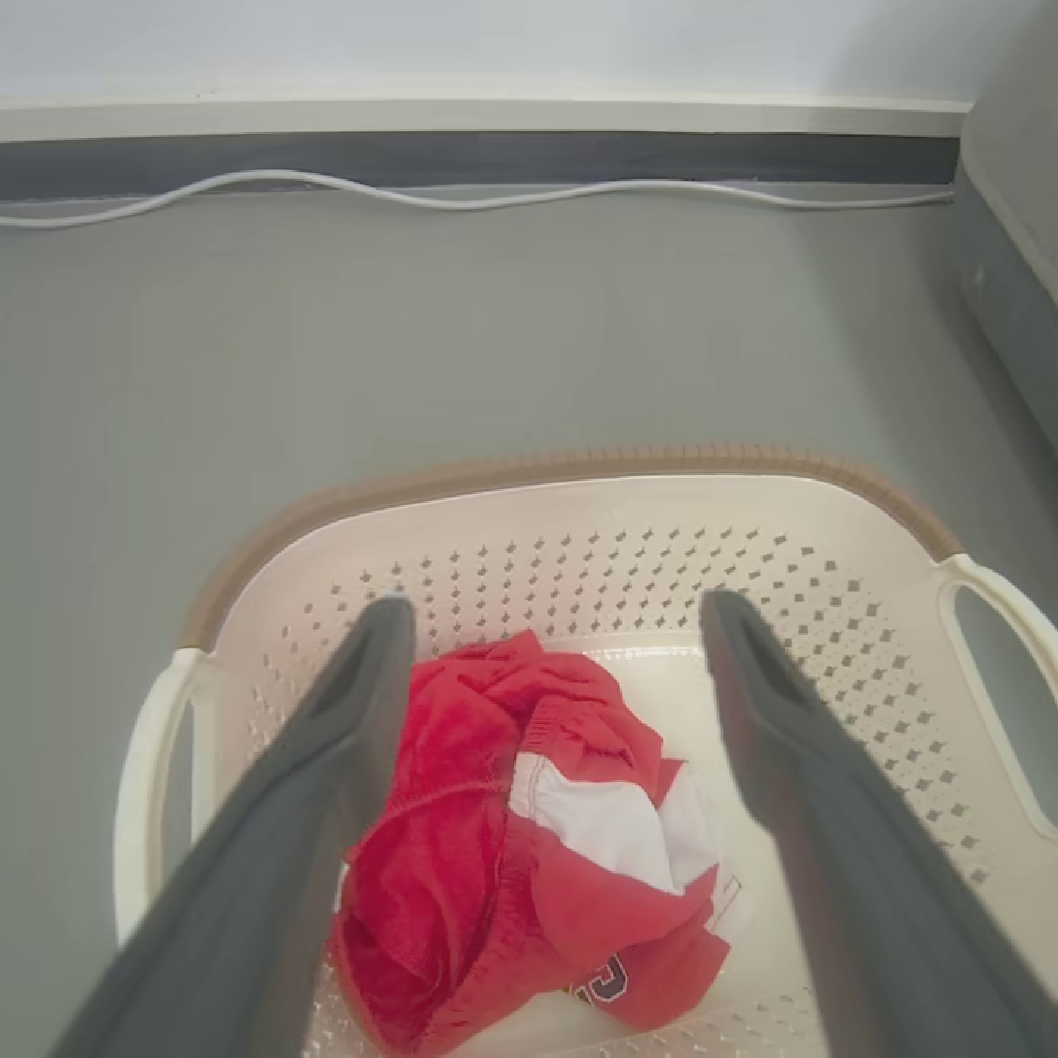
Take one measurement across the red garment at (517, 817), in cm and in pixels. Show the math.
Actual size ~ 16.0 cm
Edges: (495, 643), (540, 991)
Apparent size = sqrt((540 - 495)**2 + (991 - 643)**2) = 351 px
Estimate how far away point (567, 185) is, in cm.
61.0
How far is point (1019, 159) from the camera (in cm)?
44.8
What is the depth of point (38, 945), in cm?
32.4
